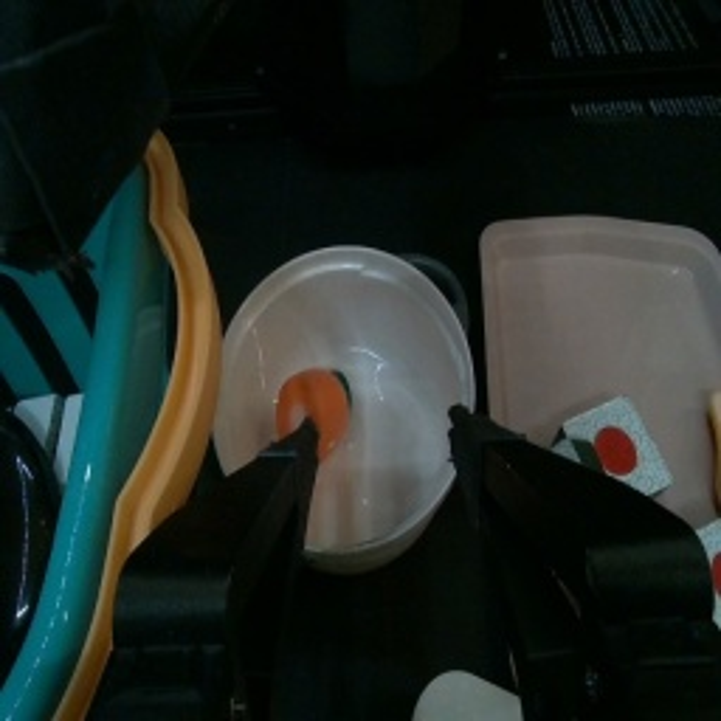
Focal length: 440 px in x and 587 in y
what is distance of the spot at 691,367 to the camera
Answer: around 10.7 in
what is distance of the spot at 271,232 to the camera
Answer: around 13.2 in
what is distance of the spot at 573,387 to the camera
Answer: around 10.6 in
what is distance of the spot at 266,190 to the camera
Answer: around 14.0 in
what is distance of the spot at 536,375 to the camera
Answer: around 10.8 in
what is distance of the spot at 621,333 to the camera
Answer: around 11.2 in
